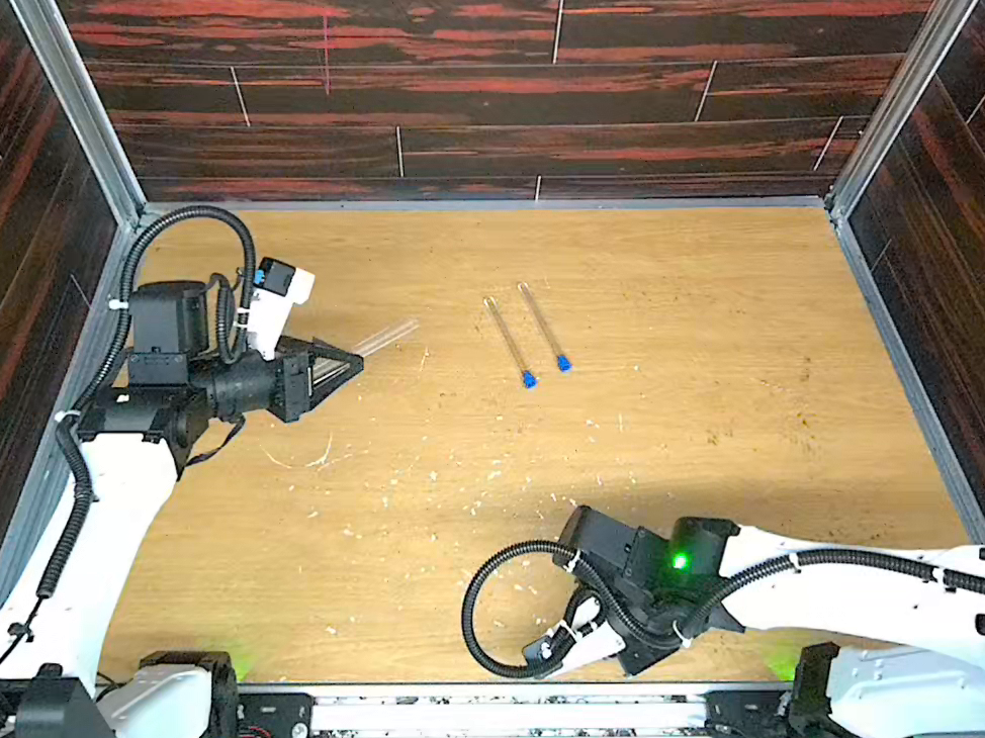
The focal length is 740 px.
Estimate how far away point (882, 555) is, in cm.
49.4
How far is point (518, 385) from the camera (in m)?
1.011
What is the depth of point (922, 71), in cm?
102.8
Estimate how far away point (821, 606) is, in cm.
50.6
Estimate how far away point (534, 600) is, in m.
0.837
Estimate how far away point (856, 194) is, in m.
1.210
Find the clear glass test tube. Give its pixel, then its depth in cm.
(523, 289), 110.1 cm
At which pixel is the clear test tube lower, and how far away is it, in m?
(489, 303), 1.082 m
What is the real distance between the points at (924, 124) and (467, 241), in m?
0.674
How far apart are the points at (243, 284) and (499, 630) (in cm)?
47.3
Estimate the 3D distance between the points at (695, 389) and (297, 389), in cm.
57.4
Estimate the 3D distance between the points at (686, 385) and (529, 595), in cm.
35.8
